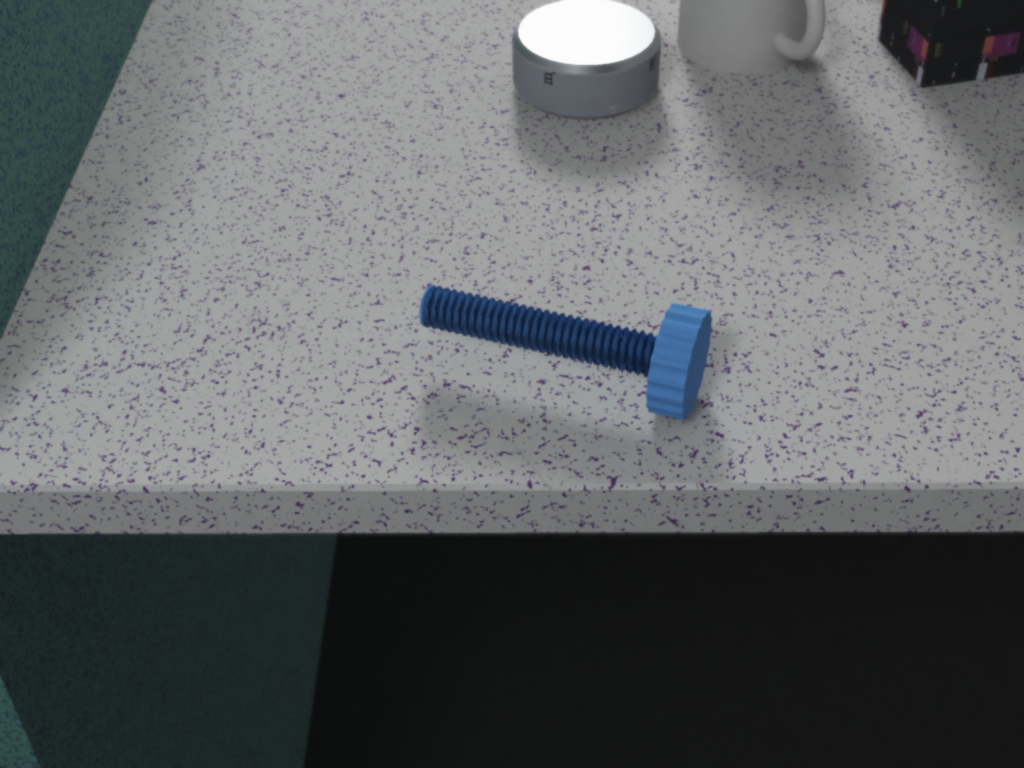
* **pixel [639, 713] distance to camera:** 149.4cm
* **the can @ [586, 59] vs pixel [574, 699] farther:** pixel [574, 699]
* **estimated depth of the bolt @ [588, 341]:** 59.6cm
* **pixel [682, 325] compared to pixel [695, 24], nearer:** pixel [682, 325]
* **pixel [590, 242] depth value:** 69.9cm
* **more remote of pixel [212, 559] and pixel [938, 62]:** pixel [212, 559]
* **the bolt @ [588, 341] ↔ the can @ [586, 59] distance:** 23.4cm
